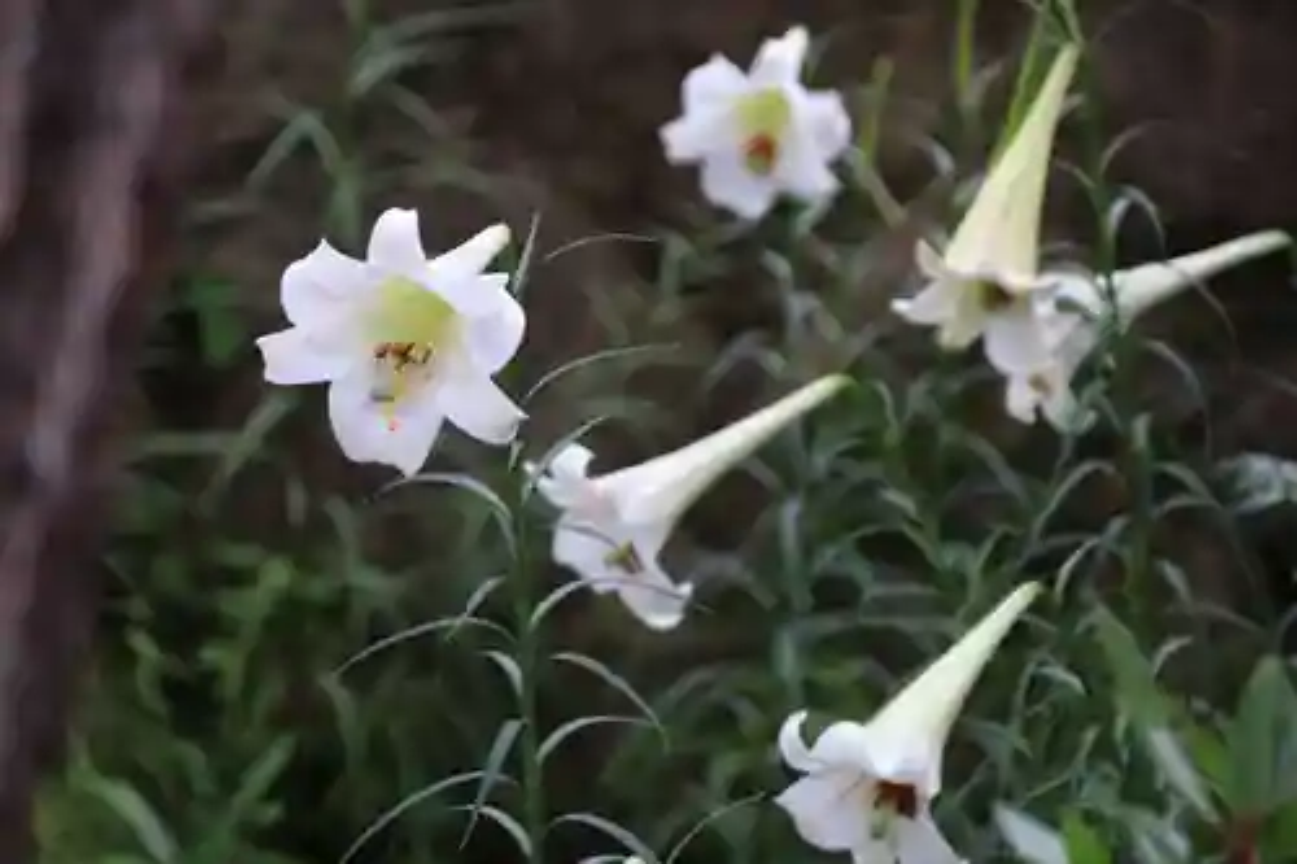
> Distance from camera: which is greater, the white petal at (x=377, y=429) or the elongated flower tube at (x=997, y=247)?
the elongated flower tube
> Depth-wise, which is further back, the narrow green leaf at (x=491, y=771) or the spot at (x=79, y=528)?
the spot at (x=79, y=528)
> Which lies at a shorter distance from the camera: the spot at (x=499, y=338) or the spot at (x=1199, y=156)?
the spot at (x=499, y=338)
> How far is the white petal at (x=377, y=429) to the elongated flower tube at (x=997, y=247) in feet? Roughly is fine. Spell it out.
one foot
